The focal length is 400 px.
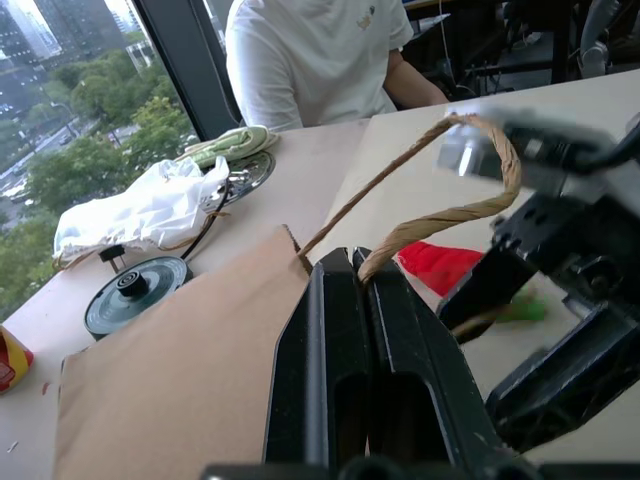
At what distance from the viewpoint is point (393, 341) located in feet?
0.210

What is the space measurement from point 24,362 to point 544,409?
0.469 m

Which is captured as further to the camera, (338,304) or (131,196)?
(131,196)

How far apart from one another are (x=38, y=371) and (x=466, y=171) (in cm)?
44.8

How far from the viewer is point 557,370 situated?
4.99 inches

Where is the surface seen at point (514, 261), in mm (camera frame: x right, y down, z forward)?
(80, 6, 164)

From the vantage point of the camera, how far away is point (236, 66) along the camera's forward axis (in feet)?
2.712

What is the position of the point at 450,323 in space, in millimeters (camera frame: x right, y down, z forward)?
(59, 36, 185)

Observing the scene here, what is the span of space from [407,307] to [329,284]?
1.4cm

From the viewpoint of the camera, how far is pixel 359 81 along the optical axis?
871 millimetres

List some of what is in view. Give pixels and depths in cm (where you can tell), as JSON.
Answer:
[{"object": "bag", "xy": [190, 370]}, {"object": "twine handle", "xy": [470, 209], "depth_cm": 8.4}]

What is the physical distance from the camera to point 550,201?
15.0 centimetres

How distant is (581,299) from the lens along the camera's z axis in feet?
0.474

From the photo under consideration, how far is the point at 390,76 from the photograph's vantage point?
948 millimetres

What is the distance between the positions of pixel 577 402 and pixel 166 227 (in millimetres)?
480

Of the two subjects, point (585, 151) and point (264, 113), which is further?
point (264, 113)

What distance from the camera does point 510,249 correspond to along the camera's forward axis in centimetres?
15.8

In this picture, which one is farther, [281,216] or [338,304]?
[281,216]
